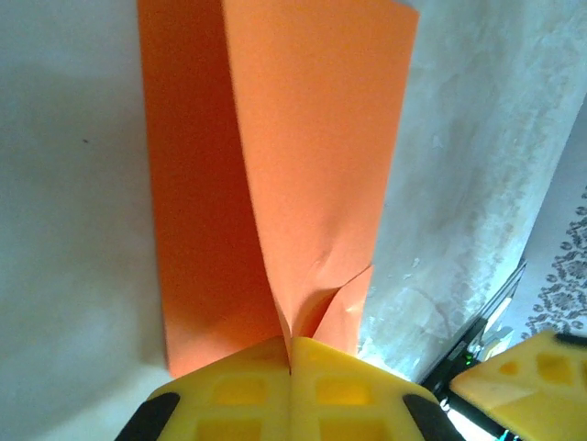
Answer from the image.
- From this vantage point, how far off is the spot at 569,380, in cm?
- Roughly 12.5 centimetres.
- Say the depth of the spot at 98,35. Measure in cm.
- Estimated at 5.9 centimetres.
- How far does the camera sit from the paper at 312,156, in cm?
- The paper at 312,156 sits about 10.7 centimetres away.
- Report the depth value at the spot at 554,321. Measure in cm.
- Roughly 59.9 centimetres from the viewpoint.
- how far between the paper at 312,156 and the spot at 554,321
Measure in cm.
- approx 68.6 centimetres
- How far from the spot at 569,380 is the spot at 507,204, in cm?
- Close to 25.4 centimetres.
